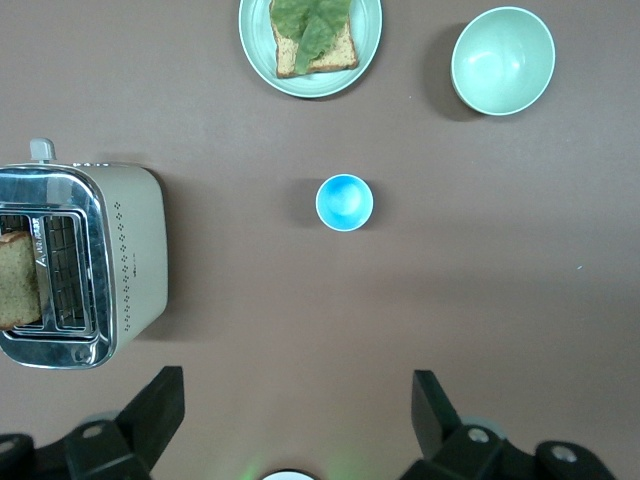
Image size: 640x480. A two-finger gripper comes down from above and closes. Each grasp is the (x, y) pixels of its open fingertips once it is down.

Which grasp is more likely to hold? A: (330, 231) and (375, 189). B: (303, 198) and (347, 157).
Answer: A

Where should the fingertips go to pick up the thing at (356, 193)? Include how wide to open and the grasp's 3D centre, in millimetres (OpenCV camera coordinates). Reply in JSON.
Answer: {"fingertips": [[327, 229], [375, 189]], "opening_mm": 88, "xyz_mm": [40, -50, 555]}

